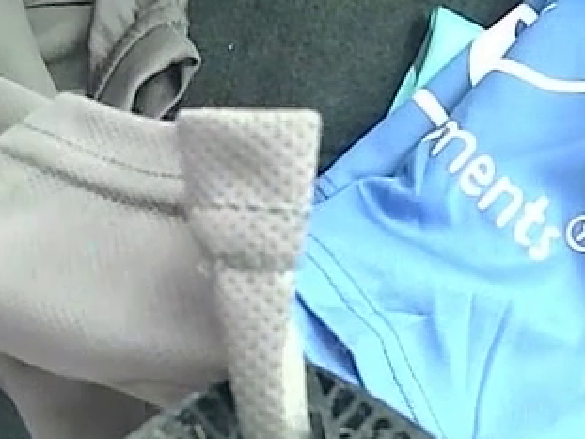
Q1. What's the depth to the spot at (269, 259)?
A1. The z-distance from the camera to the spot at (269, 259) is 11.0 centimeters.

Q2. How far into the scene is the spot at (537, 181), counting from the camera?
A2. From the viewpoint of this photo, the spot at (537, 181) is 29.6 centimeters away.

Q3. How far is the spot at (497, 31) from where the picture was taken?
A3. The range from the camera to the spot at (497, 31) is 30.4 centimeters.

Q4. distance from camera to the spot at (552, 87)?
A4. Looking through the camera, the spot at (552, 87) is about 29.4 centimeters away.

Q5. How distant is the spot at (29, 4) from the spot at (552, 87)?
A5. A straight line from the spot at (552, 87) to the spot at (29, 4) would be 17.7 centimeters long.

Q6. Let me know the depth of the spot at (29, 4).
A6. In this image, the depth of the spot at (29, 4) is roughly 28.5 centimeters.

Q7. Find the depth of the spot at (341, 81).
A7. The range from the camera to the spot at (341, 81) is 31.4 centimeters.

